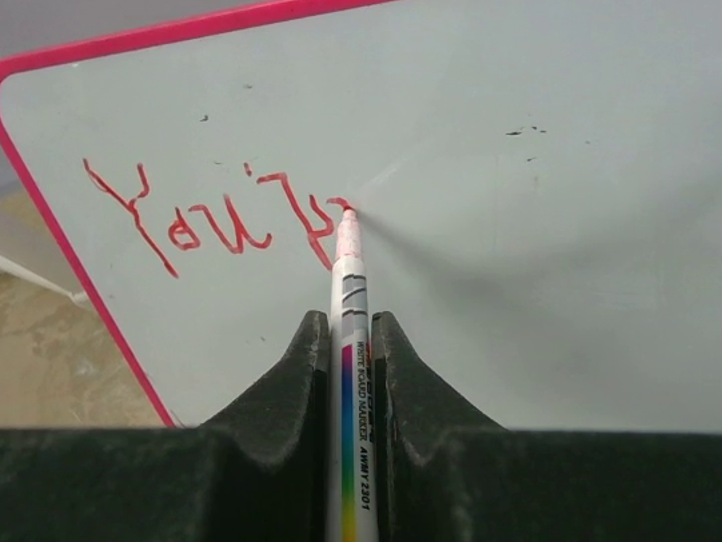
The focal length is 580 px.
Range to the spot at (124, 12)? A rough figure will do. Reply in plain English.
The range from the camera to the spot at (124, 12) is 53 centimetres.

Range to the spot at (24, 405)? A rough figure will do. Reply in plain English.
The range from the camera to the spot at (24, 405) is 48 centimetres.

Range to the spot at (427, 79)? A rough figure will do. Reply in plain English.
The range from the camera to the spot at (427, 79) is 16 centimetres.

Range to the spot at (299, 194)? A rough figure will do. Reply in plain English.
The range from the camera to the spot at (299, 194) is 20 centimetres.

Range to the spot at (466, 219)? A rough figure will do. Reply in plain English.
The range from the camera to the spot at (466, 219) is 19 centimetres.

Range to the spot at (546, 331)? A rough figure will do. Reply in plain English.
The range from the camera to the spot at (546, 331) is 20 centimetres.

